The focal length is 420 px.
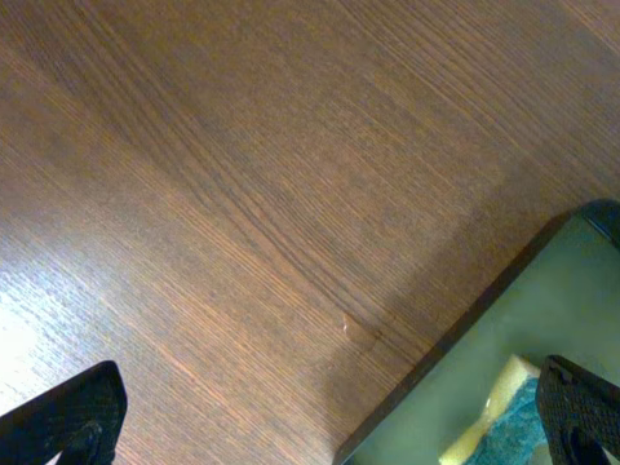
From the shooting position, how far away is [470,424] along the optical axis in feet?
0.946

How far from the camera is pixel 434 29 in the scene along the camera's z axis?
0.295 meters

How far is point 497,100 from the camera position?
0.957ft

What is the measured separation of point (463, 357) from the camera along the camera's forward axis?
28.9cm

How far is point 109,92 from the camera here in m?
0.310

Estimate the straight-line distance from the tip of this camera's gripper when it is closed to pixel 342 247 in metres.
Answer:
0.206

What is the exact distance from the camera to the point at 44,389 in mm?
312

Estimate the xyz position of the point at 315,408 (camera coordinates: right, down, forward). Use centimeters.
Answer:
(0.5, 12.6, 30.0)

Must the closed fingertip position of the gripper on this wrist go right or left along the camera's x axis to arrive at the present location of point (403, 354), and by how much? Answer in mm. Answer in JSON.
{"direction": "right", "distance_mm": 62}

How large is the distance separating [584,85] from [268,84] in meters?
0.227

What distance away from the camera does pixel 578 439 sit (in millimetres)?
80

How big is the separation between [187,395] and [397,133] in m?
0.240

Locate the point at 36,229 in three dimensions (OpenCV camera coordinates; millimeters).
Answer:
(-197, -2, 313)

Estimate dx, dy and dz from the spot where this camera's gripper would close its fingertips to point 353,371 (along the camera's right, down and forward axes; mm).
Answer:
(27, 65, 203)

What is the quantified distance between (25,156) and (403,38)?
286 millimetres

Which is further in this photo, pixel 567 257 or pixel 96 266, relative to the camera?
pixel 96 266

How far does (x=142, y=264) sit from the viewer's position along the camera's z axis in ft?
1.010

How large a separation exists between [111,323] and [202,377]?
7.6 centimetres

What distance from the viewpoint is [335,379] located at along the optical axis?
0.980ft

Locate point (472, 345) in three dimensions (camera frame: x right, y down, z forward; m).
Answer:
(0.114, 0.080, 0.288)

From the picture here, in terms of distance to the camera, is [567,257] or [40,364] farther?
[40,364]

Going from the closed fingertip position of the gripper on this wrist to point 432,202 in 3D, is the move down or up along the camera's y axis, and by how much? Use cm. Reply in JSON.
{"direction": "up", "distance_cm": 5.6}

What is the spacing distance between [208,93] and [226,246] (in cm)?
11.0
